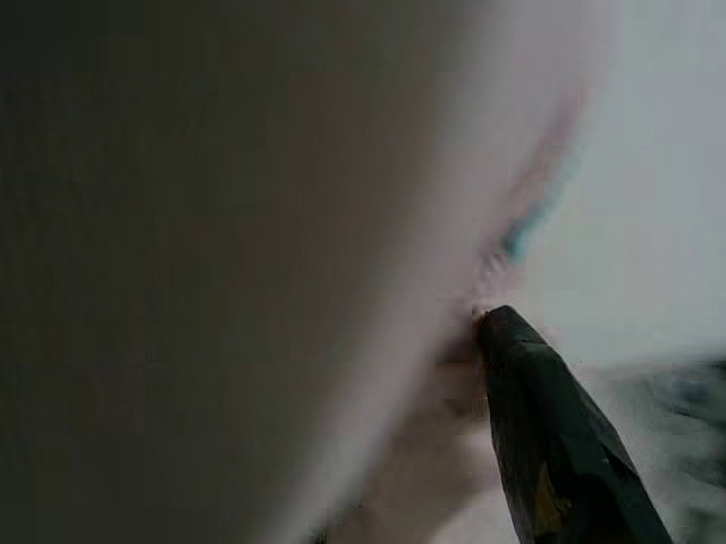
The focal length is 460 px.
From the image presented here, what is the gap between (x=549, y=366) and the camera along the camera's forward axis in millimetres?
78

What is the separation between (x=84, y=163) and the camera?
8.1 cm

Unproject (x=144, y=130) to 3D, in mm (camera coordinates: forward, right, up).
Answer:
(83, -40, 25)

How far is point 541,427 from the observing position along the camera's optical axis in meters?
0.070

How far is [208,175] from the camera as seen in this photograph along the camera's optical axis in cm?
8.7

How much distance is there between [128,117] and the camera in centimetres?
8.4

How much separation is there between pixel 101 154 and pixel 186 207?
17 mm

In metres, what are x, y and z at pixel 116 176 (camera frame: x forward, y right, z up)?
(0.083, -0.045, 0.016)

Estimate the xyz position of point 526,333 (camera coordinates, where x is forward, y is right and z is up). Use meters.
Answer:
(0.087, 0.031, -0.013)

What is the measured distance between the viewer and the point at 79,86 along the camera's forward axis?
0.085 metres

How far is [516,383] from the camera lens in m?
0.074

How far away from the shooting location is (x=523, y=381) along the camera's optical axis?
0.244 feet

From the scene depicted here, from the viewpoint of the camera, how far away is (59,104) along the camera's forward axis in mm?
78
